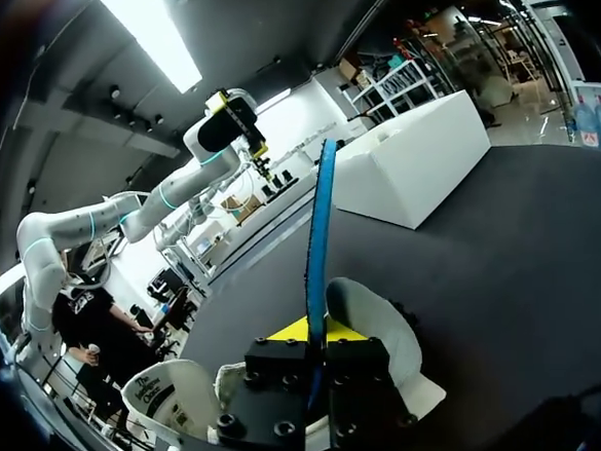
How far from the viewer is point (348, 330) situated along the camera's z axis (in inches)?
3.62

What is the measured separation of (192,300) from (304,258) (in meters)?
2.335

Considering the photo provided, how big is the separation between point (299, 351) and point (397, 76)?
3.741m

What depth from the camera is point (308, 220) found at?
0.765 meters

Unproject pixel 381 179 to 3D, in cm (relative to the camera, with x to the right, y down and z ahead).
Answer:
(11.5, -6.8, 28.9)

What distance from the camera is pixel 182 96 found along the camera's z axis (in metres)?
2.958

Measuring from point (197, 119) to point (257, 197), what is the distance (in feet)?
7.956

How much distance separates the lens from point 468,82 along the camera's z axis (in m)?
2.184

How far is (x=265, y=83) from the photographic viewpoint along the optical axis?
402.2 centimetres

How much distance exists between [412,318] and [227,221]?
438.1cm

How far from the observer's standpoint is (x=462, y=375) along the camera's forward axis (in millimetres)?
98

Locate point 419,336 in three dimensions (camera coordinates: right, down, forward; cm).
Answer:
(11.0, 10.3, 15.9)

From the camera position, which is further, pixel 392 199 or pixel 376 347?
pixel 392 199

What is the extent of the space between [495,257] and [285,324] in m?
0.317

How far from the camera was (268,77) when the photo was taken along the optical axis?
3.988 metres

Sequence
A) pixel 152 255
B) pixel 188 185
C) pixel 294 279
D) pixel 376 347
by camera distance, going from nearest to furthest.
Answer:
pixel 376 347
pixel 294 279
pixel 188 185
pixel 152 255

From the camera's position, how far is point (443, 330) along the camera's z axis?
0.145 metres

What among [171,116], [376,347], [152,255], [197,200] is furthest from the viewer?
[152,255]

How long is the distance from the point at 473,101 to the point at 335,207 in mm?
3417

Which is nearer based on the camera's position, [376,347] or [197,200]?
[376,347]

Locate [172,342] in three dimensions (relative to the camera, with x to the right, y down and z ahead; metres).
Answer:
(-2.552, 2.190, 3.184)

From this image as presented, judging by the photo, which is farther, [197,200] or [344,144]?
[344,144]

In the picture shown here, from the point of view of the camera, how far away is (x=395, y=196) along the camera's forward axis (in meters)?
0.289
